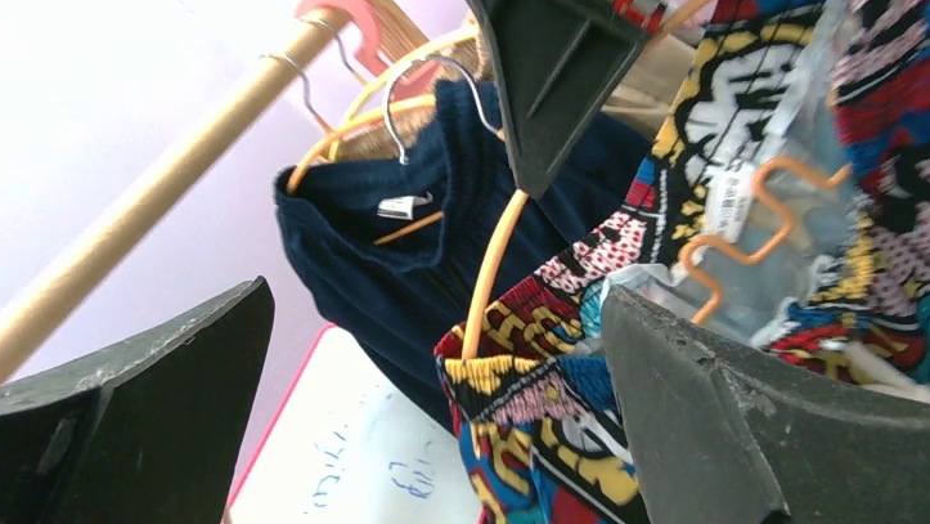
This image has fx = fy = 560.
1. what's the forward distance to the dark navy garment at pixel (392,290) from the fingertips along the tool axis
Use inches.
9.1 inches
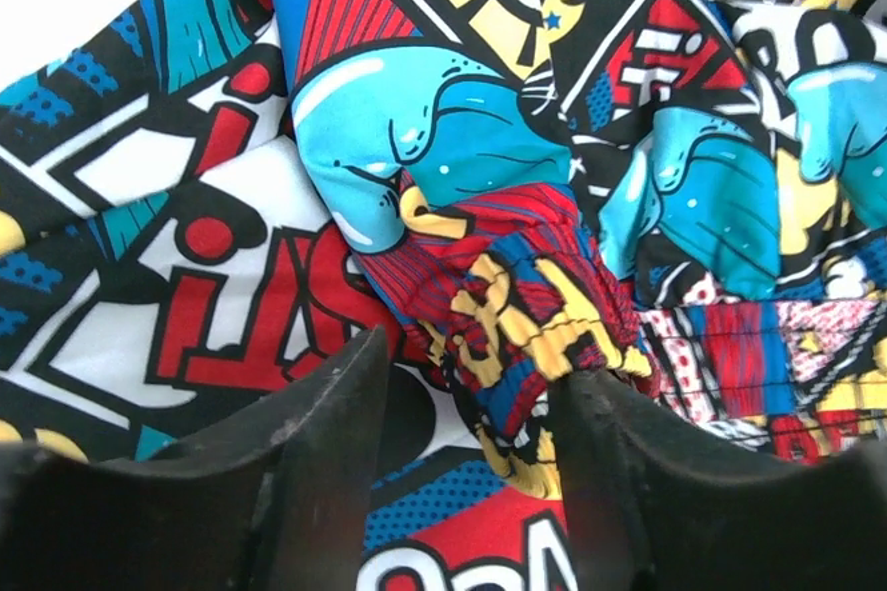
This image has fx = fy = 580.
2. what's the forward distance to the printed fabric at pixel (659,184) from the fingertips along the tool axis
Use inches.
2.9 inches
